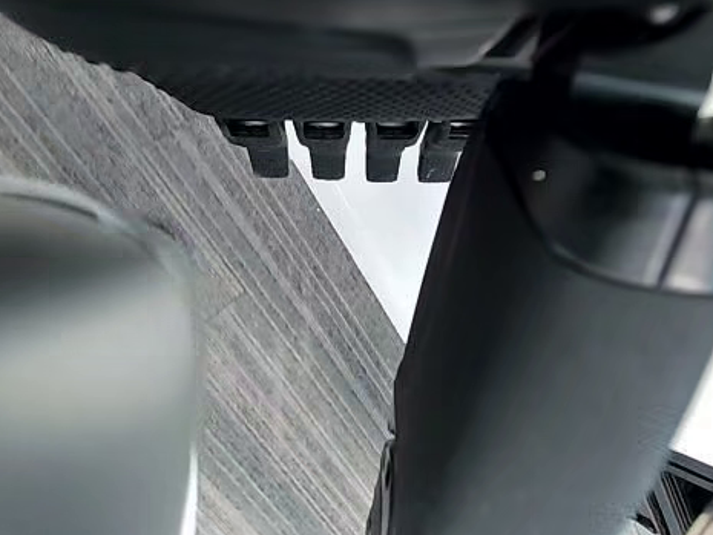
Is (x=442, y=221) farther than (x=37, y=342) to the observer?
No

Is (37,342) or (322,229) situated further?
(322,229)

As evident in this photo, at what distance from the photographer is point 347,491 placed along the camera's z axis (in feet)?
2.37

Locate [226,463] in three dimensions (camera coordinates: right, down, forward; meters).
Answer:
(-0.176, 0.267, 0.634)

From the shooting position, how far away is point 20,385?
0.559ft

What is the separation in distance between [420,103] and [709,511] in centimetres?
42.1

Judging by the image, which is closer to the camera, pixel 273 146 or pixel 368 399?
pixel 273 146

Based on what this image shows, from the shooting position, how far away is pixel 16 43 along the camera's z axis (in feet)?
1.60

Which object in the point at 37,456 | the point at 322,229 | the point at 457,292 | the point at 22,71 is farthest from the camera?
the point at 322,229

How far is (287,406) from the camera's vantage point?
0.66 meters

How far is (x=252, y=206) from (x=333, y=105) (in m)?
0.56

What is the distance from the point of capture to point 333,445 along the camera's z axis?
2.307 feet

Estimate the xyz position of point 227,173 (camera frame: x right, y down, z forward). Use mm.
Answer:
(-166, -122, 595)

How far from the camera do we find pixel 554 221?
0.138ft

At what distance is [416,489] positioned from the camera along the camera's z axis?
0.07 meters

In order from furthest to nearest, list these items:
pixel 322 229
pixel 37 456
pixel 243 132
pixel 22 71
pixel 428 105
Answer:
pixel 322 229, pixel 22 71, pixel 37 456, pixel 243 132, pixel 428 105

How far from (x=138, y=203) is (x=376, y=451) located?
0.51m

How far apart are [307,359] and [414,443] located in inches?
24.35

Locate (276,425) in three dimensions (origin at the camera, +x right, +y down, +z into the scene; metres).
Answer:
(-0.112, 0.225, 0.660)

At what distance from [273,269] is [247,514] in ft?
1.14

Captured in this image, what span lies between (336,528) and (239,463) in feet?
0.66

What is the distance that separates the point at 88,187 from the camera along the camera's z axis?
0.53 metres

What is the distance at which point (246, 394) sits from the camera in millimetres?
637
